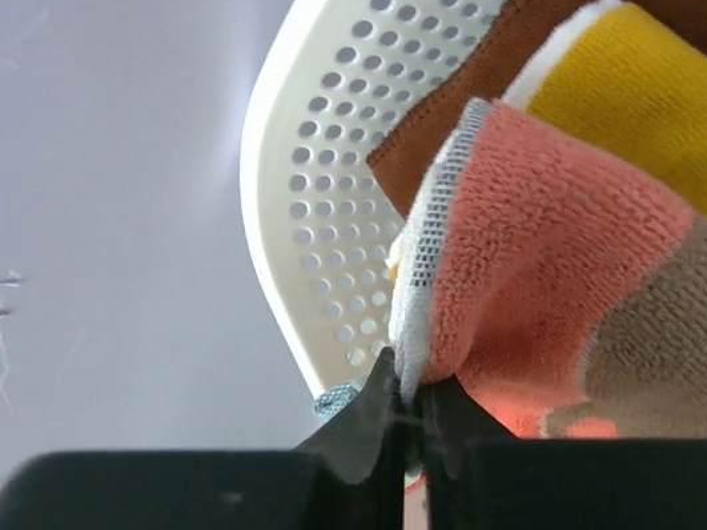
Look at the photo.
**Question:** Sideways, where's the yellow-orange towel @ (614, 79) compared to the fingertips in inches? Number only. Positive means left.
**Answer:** -1.9

